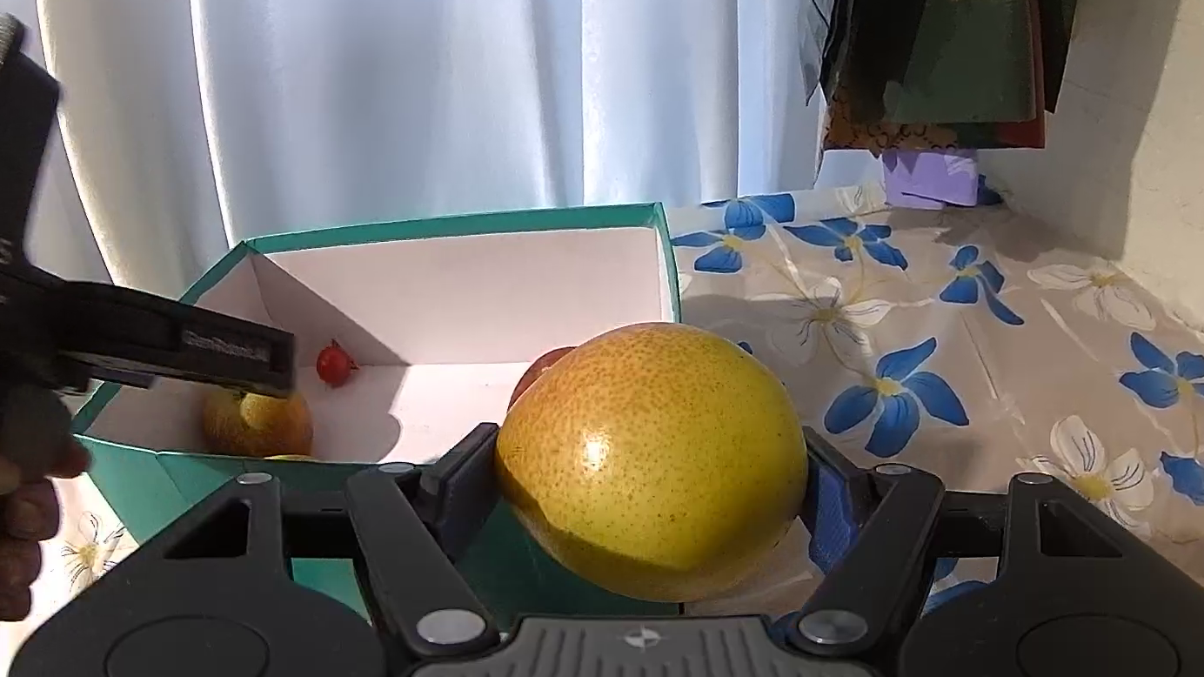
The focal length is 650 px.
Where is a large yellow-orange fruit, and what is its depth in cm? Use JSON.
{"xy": [653, 453], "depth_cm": 10.0}
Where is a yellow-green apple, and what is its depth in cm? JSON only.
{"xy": [257, 423], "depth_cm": 29.8}
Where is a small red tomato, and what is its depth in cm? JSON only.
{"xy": [333, 364], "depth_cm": 40.4}
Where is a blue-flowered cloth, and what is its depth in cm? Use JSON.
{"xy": [1027, 323], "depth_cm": 41.3}
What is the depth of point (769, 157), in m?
0.625
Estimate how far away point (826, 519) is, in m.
0.103
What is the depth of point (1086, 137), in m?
0.464
